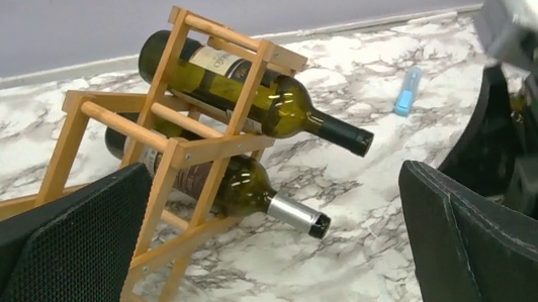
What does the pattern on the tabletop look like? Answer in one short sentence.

It is whitish with grey and brownish veins, like marble.

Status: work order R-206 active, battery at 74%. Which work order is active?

R-206

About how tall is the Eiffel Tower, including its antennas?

About 330 metres

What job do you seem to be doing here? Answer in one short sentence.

I seem to be placing wine bottles in a rack or taking them out.

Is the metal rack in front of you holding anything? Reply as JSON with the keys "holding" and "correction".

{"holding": "bottles", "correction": "The rack is made of wood, not metal."}

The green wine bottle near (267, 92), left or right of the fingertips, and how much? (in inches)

Roughly 0.9 in to the left for the green wine bottle near (267, 92).

